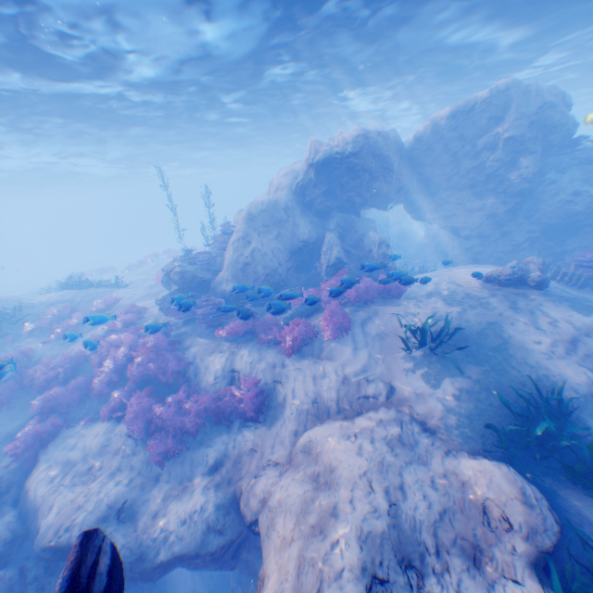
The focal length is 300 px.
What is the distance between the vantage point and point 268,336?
10.7 metres

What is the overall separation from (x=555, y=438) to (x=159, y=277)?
807 inches

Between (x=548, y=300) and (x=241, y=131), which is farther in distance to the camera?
(x=241, y=131)

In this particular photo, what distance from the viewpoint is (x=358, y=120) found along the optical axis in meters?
29.9

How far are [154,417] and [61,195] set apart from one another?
66675 millimetres

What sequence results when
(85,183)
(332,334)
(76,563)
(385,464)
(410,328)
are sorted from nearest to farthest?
(76,563)
(385,464)
(410,328)
(332,334)
(85,183)

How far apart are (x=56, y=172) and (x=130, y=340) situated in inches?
1410

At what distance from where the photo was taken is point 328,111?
2512 cm

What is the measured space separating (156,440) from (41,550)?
10.4 feet

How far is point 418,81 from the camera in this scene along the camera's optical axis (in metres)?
20.6

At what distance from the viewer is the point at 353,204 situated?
1534 cm

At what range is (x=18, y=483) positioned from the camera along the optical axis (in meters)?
8.91

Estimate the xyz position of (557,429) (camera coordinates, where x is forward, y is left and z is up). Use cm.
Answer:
(635, -558, -285)

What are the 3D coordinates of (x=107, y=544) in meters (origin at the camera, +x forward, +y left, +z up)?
(3.06, 1.96, -2.56)

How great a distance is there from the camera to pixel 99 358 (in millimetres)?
12023

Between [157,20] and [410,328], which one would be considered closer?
[410,328]

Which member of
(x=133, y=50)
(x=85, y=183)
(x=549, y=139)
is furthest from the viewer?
(x=85, y=183)

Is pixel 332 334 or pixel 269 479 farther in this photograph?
pixel 332 334

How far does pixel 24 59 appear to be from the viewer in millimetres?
11805

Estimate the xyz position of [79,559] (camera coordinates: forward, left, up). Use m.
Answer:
(2.39, 1.75, -2.12)

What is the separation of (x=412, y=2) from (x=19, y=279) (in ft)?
193

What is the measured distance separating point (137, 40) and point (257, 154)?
1240 inches

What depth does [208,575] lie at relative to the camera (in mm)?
10875
